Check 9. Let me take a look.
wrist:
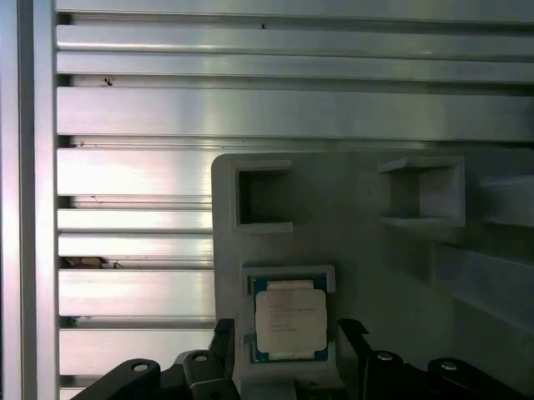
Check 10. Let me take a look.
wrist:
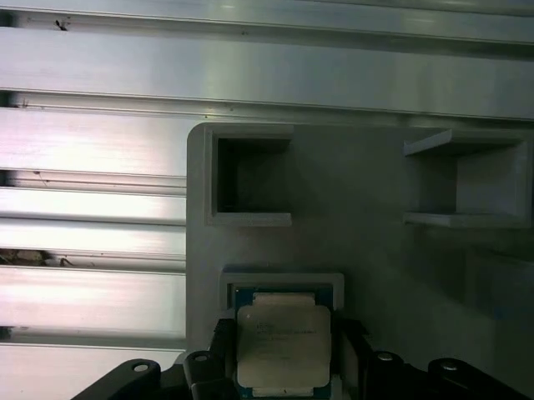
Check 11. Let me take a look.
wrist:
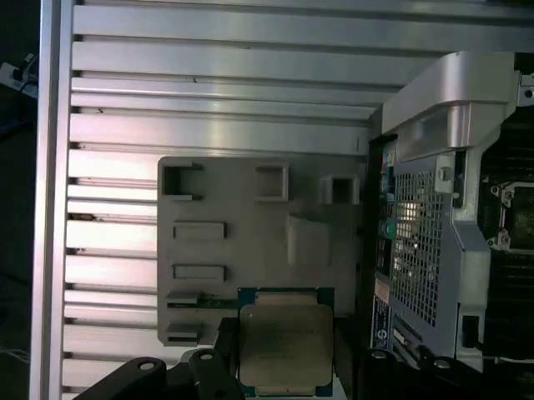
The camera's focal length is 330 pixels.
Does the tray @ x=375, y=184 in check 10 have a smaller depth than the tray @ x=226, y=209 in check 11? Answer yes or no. Yes.
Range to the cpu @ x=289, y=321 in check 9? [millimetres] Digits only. 199
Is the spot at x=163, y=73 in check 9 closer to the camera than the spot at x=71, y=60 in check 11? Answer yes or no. Yes.
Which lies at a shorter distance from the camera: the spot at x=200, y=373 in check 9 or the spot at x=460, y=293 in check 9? spot at x=200, y=373 in check 9
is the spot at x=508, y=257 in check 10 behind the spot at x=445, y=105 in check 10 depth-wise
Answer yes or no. No.
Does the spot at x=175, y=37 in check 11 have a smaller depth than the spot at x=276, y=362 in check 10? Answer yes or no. No.
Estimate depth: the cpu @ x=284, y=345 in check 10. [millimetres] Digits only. 149
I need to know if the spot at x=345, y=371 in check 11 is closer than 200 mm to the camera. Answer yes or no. Yes.
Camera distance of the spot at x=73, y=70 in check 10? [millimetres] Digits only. 164
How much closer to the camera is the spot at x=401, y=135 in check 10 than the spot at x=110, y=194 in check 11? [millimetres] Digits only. 205
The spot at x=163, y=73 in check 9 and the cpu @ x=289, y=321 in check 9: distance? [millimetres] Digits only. 177
